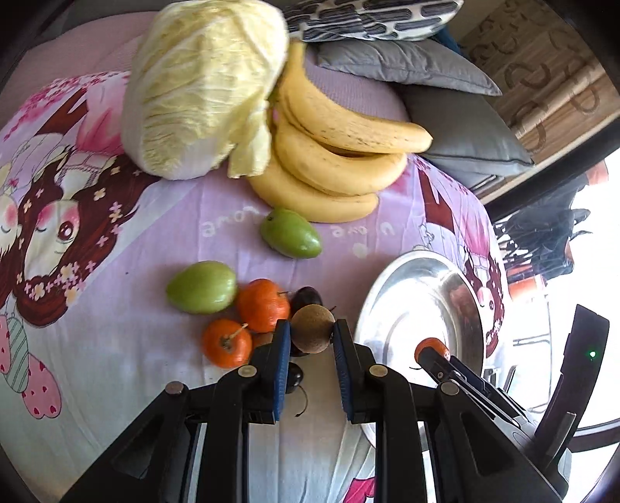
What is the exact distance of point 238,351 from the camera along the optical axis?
15.3 cm

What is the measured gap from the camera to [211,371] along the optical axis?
16.1 cm

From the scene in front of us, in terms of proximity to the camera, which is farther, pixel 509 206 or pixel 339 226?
pixel 509 206

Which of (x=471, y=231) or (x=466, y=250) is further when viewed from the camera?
(x=471, y=231)

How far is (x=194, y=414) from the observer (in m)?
0.062

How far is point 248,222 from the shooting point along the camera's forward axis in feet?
0.683

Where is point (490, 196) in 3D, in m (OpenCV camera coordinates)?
(0.729, -0.281, 0.720)

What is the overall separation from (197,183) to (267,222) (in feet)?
0.270

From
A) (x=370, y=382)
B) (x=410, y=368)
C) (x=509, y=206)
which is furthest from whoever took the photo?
(x=509, y=206)

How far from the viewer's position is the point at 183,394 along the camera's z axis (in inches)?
2.52

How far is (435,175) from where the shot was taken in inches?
15.26

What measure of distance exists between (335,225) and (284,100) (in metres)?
0.141

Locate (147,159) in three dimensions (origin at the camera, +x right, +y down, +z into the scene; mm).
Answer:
(-130, -86, 144)

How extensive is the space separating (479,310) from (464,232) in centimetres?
16.3

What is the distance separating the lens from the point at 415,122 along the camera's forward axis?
16.23 inches

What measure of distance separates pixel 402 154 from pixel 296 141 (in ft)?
0.430

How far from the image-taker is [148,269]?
0.529ft

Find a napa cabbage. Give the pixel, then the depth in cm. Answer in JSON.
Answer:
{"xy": [201, 84], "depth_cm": 8.9}

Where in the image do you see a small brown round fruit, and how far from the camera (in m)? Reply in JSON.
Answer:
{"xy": [312, 329], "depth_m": 0.119}
